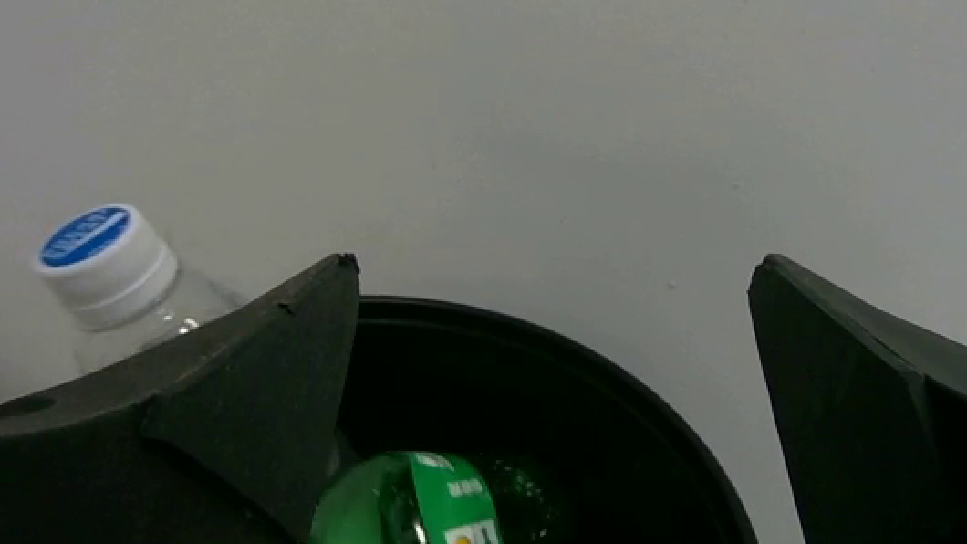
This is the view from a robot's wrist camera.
Query: If the image is rotated 180 degrees, which side of the white-capped bottle at x=106, y=265 does the green bottle at x=405, y=524 end up on: right or left?
Result: Left
Query: A lid slides in horizontally and hides the white-capped bottle at x=106, y=265 only after hiding the green bottle at x=405, y=524. From which side of the image does it enter: right or left?
Result: Right
